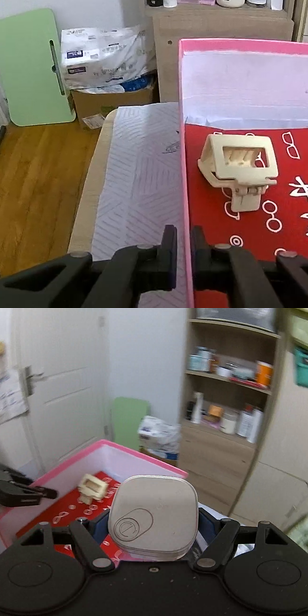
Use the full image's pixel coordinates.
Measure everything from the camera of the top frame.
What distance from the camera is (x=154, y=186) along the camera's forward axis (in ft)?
0.966

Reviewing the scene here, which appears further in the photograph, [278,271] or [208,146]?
[208,146]

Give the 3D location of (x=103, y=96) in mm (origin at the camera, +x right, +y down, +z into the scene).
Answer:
(-193, -220, 1175)

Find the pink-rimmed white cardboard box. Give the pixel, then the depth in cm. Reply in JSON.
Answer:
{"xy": [279, 47], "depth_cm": 24.1}

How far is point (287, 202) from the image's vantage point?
218mm

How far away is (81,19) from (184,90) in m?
1.057

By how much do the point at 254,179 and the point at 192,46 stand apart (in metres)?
0.121

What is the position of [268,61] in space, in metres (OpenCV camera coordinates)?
(0.098, -0.081, 0.250)

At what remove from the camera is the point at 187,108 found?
11.14 inches

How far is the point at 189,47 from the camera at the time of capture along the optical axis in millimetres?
248

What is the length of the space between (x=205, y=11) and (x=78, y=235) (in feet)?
2.614

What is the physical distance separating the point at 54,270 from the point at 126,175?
0.759ft

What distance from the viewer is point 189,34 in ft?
2.928

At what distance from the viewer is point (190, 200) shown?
22.7cm

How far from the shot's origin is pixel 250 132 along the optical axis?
279 mm

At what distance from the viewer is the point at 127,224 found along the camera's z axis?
0.270 meters

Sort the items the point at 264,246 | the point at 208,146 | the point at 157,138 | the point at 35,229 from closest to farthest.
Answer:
1. the point at 264,246
2. the point at 208,146
3. the point at 157,138
4. the point at 35,229

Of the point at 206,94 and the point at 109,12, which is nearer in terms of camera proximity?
the point at 206,94
